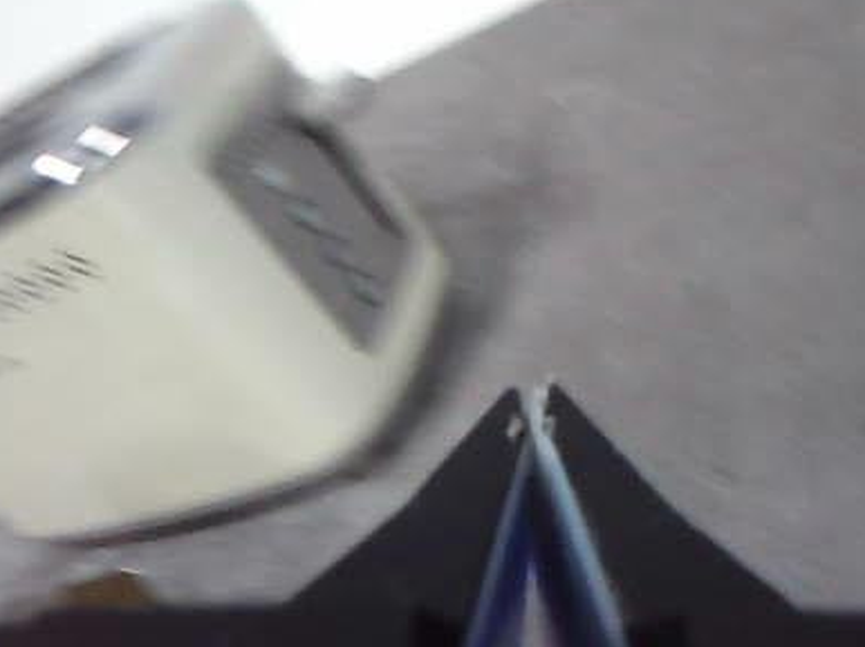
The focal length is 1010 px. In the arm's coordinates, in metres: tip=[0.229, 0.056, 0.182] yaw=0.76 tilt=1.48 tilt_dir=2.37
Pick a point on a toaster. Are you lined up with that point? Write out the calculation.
Toaster: at (137, 301)
Spot straight below the gripper: below the image
Gap right in the image ≈ -0.180 m
Gap up in the image ≈ 0.221 m
Image right, in the arm's axes = (cos(yaw), sin(yaw)) = (cos(0.76), sin(0.76)) = (0.725, 0.689)
Image up, in the arm's axes = (-sin(yaw), cos(yaw)) = (-0.689, 0.725)
Move = gap right · image right + gap up · image up = -0.180 · (0.725, 0.689) + 0.221 · (-0.689, 0.725) = (-0.283, 0.036) m
Target = tip + move = (0.229, 0.056) + (-0.283, 0.036) = (-0.054, 0.092) m
Distance to move = √((-0.283)² + 0.036²) = 0.285 m
Lined up (within 0.02 m)? 0.285 ≥ 0.02, so no
